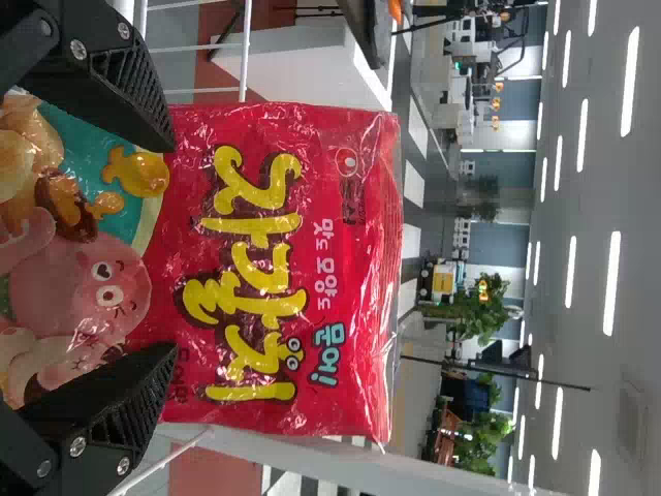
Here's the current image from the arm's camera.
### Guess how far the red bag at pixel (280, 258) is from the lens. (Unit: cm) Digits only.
18.9

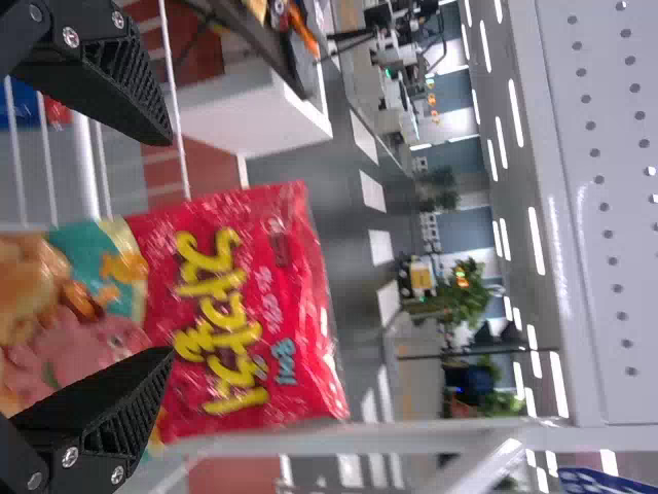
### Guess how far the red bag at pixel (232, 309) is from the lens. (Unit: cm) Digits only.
26.5

